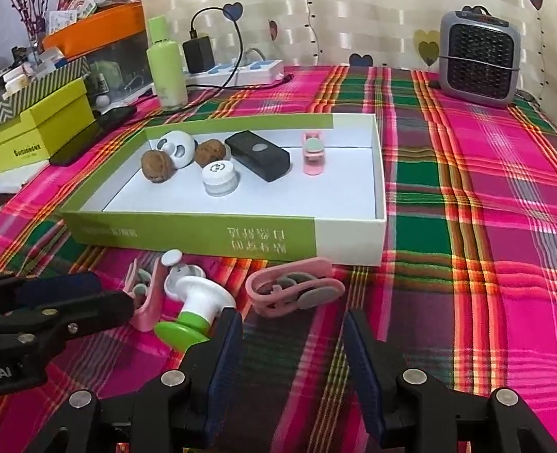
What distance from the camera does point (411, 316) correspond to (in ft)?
0.496

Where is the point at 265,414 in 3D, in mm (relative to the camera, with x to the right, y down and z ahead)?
(-6, 84, 125)

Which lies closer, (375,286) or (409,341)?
(409,341)

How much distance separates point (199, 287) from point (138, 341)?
0.180 feet

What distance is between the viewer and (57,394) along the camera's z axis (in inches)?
5.32

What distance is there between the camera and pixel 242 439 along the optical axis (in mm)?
117

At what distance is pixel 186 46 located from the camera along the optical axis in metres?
0.501

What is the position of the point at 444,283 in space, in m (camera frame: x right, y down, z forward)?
(0.095, 0.032, 0.162)

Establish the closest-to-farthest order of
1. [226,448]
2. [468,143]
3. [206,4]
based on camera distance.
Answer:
[226,448] → [468,143] → [206,4]

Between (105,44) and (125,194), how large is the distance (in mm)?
474

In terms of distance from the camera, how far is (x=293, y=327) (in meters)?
0.159

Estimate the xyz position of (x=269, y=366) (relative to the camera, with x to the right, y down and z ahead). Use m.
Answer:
(-0.005, 0.068, 0.144)

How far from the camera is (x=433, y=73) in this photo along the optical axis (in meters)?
0.478

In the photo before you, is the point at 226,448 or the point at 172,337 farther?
the point at 172,337

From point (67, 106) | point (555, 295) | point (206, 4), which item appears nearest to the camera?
point (555, 295)

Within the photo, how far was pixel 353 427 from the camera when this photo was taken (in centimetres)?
11.5

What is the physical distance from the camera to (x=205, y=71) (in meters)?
0.529

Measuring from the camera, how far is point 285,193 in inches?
9.60

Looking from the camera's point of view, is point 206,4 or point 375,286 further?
point 206,4

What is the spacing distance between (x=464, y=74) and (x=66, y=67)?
671 mm

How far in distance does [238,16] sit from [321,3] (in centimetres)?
19.0

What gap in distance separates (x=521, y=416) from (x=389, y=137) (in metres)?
0.285

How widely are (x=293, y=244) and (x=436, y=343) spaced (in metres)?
0.094
